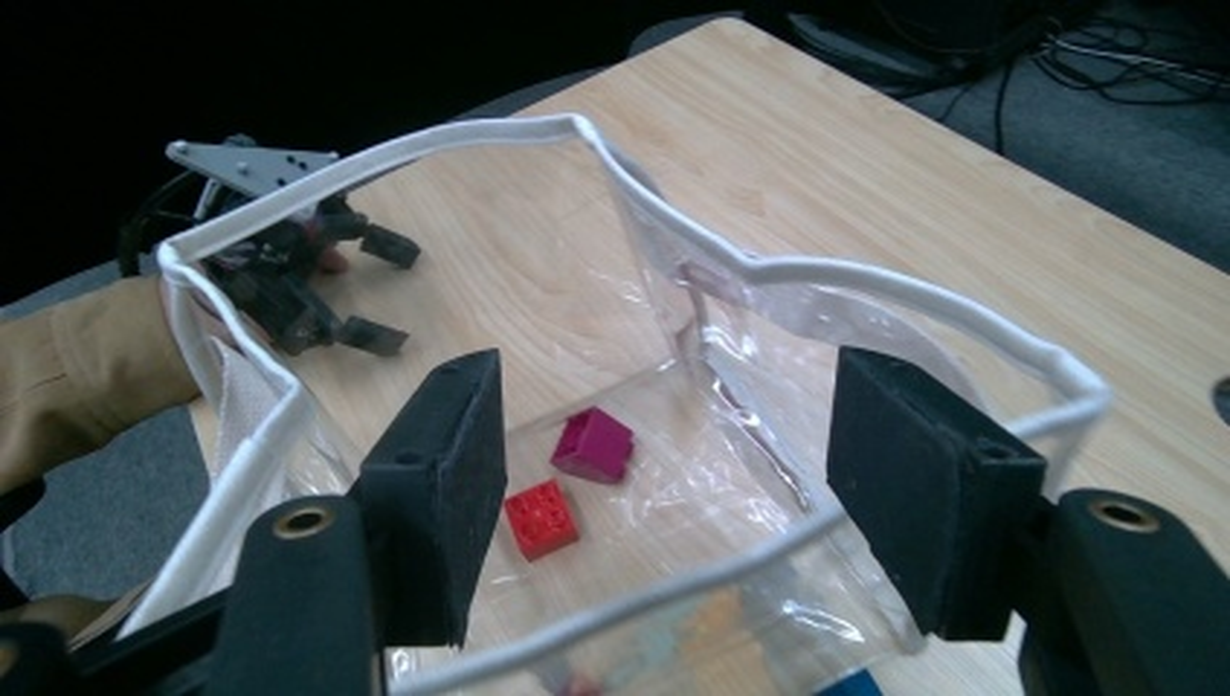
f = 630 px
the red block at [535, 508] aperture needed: 2.9cm
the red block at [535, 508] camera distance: 33.6cm
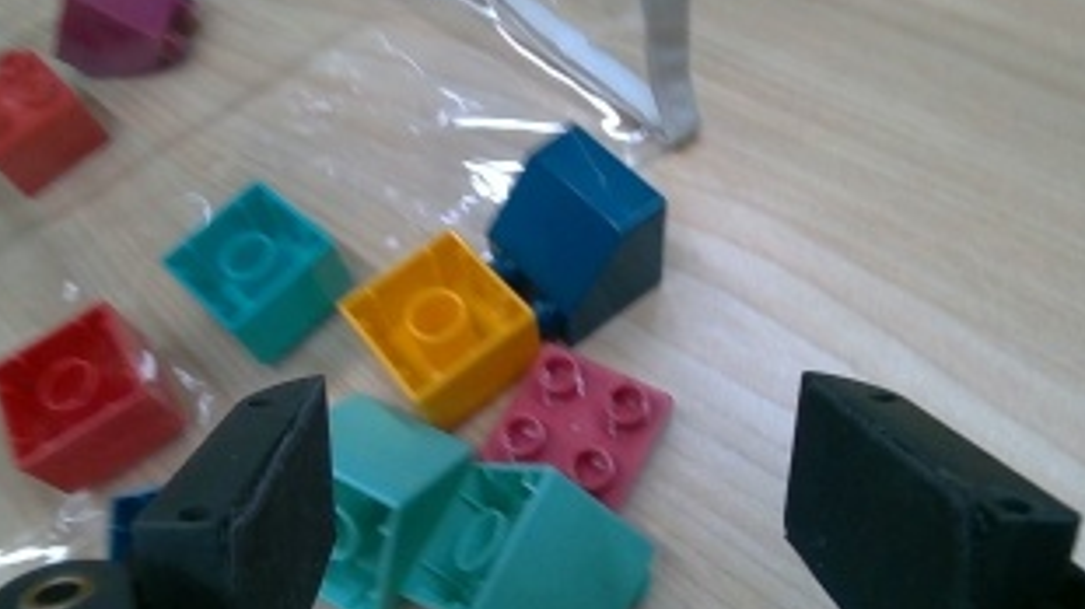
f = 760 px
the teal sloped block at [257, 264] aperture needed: 3.6cm
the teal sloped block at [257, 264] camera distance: 18.7cm
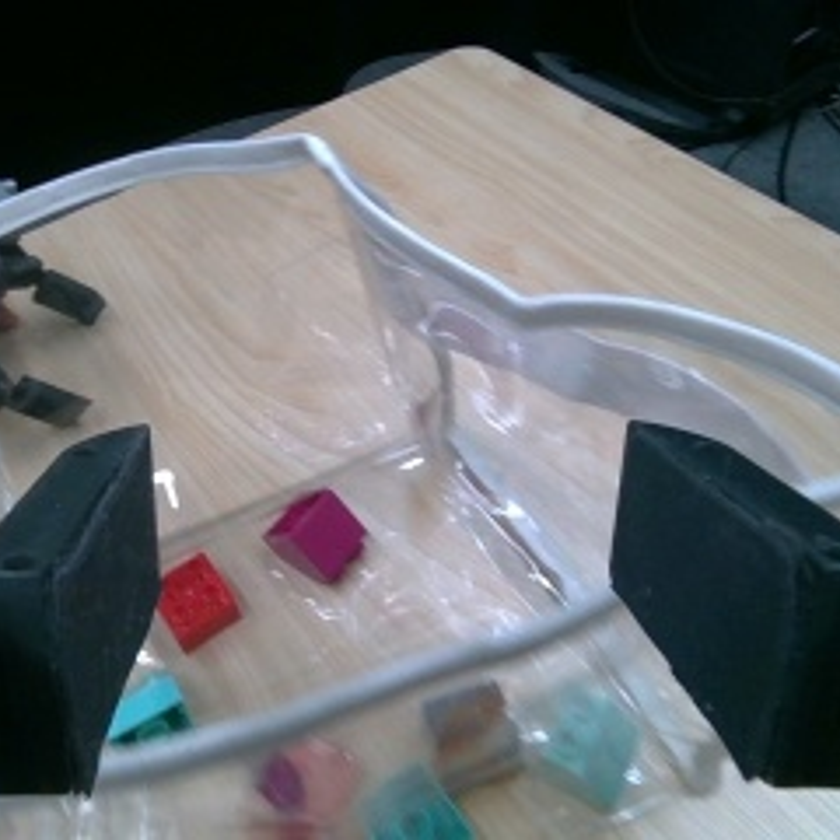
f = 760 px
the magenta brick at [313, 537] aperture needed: 3.7cm
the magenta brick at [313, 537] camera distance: 34.5cm
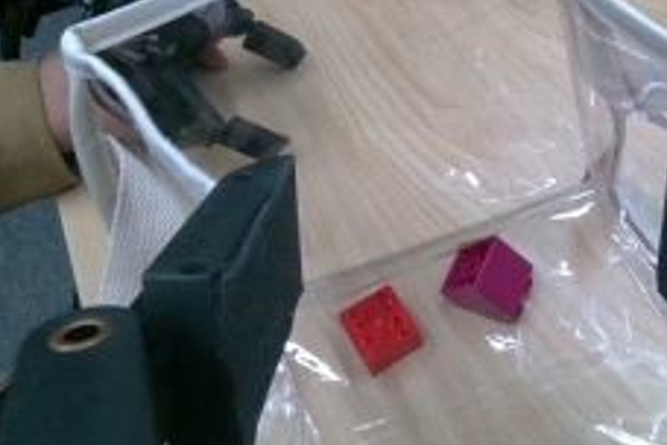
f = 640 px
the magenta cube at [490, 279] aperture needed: 4.2cm
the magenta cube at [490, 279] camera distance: 31.7cm
